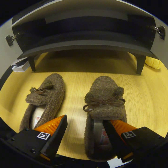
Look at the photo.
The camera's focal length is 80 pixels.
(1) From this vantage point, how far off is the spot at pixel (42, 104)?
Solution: 13.1 cm
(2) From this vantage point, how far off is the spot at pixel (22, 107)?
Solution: 18.3 cm
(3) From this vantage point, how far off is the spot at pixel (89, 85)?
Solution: 22.5 cm
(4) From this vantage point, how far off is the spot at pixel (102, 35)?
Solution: 21.5 cm
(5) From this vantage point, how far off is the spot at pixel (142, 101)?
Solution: 17.2 cm
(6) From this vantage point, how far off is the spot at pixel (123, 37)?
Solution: 20.4 cm
